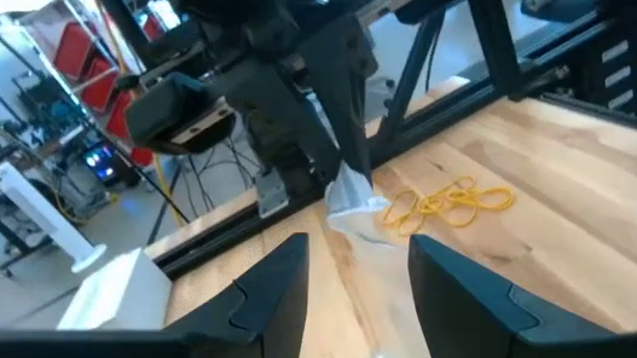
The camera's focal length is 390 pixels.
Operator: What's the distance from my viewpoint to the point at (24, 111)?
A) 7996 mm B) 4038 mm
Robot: B
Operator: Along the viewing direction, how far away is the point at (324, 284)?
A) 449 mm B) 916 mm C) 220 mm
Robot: A
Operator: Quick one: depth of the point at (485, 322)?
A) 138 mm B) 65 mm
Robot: B
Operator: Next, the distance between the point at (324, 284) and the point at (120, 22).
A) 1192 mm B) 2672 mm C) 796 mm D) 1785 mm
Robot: C
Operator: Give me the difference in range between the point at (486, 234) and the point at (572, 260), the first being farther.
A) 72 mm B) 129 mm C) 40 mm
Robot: A
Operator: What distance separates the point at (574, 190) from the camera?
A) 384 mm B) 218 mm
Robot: A
